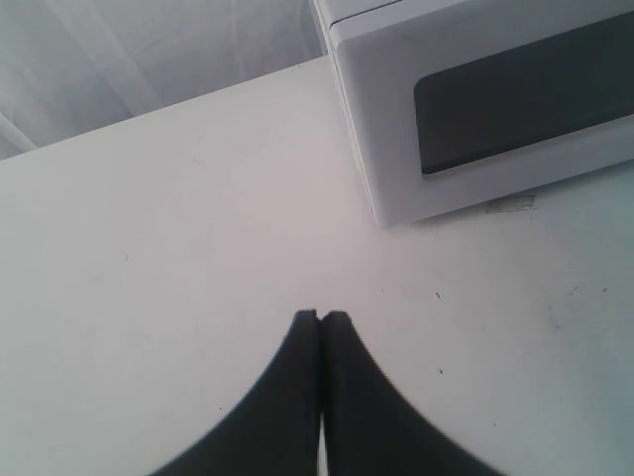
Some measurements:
The spot at (42, 372) is less than 20 cm from camera, true? Return JSON.
=> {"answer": false}
Give me the depth of the spot at (277, 305). I need it in cm. Return JSON.
=> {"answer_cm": 52}
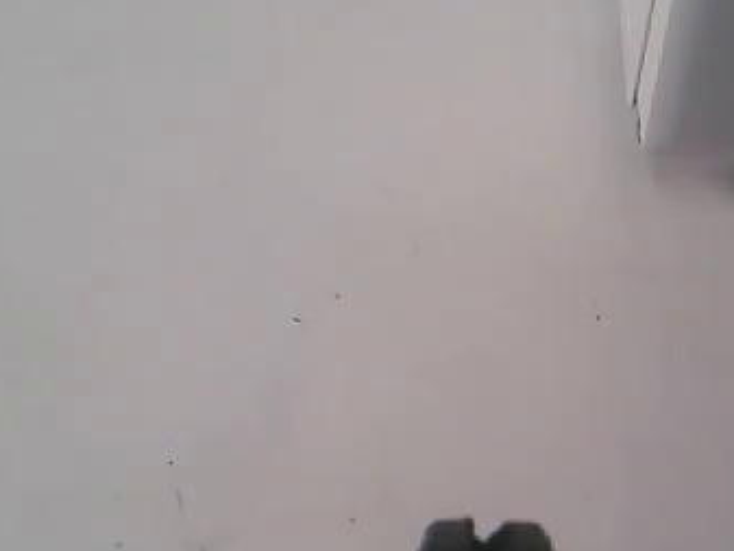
The spot at (456, 77) is less than 77 cm from camera, true? Return JSON.
=> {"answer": true}
Give me the depth of the spot at (722, 86). I need it in cm. Return JSON.
=> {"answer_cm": 33}
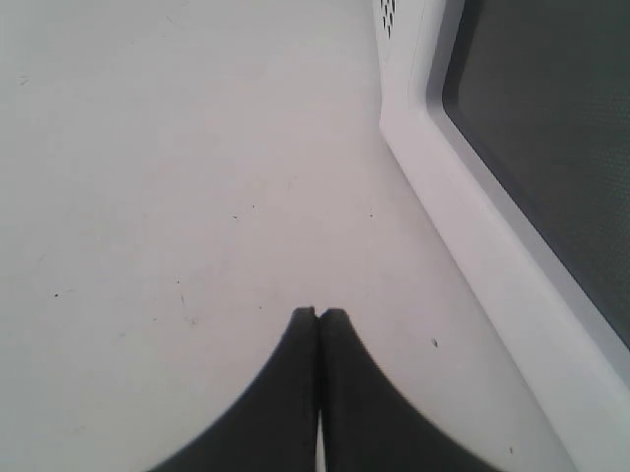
The spot at (73, 188) is less than 16 cm from camera, true? Return JSON.
=> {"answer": false}
Give me the depth of the spot at (557, 330). I need it in cm. Return JSON.
=> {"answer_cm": 20}
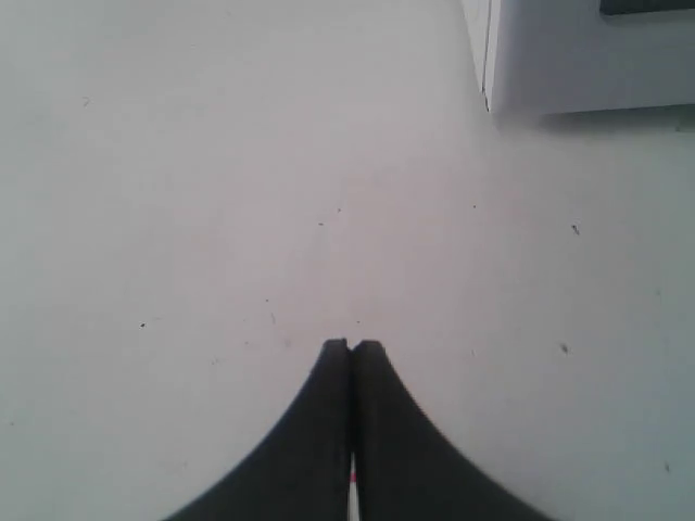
The spot at (626, 414) is less than 9 cm from camera, true? Return JSON.
=> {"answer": false}
Give me the depth of the spot at (37, 265). I need it in cm. Return JSON.
=> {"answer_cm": 32}
